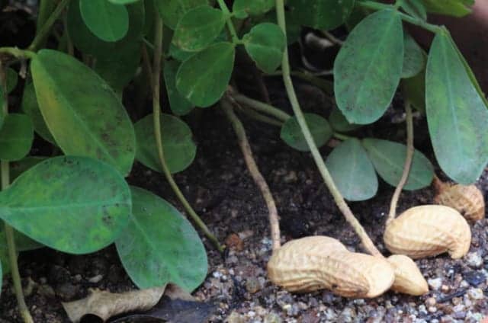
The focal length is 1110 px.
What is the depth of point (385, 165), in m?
0.38
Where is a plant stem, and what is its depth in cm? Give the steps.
Position in the image: (158, 131)
Edges: (156, 12), (218, 250)
Apparent span = sqrt((218 - 156)^2 + (250 - 12)^2) = 246 px
Actual span: about 7.9 cm
Distance = focal length * actual span / apparent span = 1110 * 7.9 / 246 = 35.6 cm
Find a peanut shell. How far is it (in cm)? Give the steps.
Position in the image: (329, 268)
Edges: (269, 260), (393, 277)
Apparent span = sqrt((393 - 269)^2 + (277 - 260)^2) = 125 px
Actual span: about 3.8 cm
Distance = focal length * actual span / apparent span = 1110 * 3.8 / 125 = 33.7 cm
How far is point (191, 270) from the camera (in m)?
0.34
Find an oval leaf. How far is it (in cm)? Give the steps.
Position in the image: (82, 110)
Edges: (36, 55), (130, 170)
Apparent span = sqrt((130 - 36)^2 + (170 - 55)^2) = 149 px
Actual span: about 4.3 cm
Distance = focal length * actual span / apparent span = 1110 * 4.3 / 149 = 32.0 cm
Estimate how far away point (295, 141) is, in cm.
37.6
